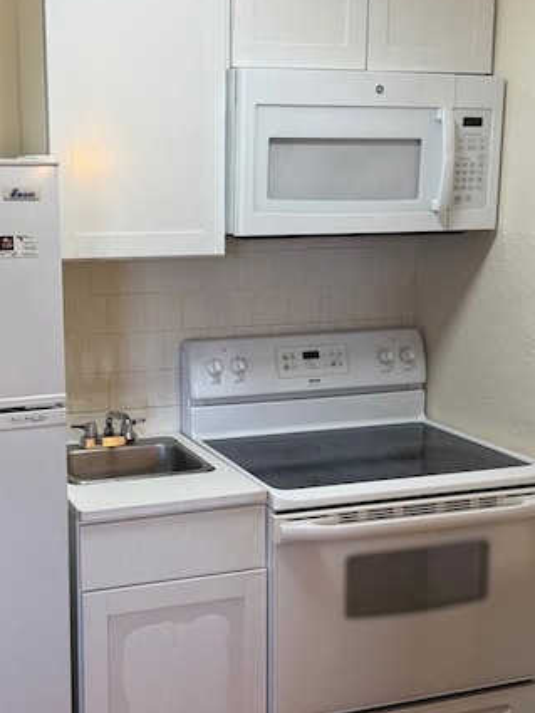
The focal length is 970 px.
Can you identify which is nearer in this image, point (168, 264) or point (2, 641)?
point (2, 641)

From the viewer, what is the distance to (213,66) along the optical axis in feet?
7.63

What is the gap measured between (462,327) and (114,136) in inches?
46.1

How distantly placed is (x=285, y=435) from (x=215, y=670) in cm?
76

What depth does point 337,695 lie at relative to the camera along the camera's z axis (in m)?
2.34

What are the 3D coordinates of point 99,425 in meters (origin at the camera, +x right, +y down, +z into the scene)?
(-0.47, 0.19, 2.66)

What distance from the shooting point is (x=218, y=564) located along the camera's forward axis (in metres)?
2.24

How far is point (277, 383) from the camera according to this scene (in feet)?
9.26

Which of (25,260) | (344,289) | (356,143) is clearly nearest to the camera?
(25,260)

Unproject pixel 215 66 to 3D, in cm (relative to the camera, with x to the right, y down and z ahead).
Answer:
(-13, -70, 233)

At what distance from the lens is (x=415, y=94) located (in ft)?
8.29

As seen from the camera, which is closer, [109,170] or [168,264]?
[109,170]

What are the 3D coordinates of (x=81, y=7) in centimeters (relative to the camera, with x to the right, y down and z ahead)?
(-42, -80, 217)

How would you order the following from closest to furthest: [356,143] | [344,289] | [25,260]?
[25,260], [356,143], [344,289]

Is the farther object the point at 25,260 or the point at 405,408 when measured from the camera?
the point at 405,408

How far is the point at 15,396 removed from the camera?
1.98m

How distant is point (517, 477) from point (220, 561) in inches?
30.2

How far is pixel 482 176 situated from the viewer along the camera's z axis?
2.63 metres

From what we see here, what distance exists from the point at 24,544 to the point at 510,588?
122cm

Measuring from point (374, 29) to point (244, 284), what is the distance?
2.56 feet

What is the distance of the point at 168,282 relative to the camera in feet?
8.90

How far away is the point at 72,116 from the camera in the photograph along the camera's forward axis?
2201mm

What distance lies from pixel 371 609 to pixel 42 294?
109 cm
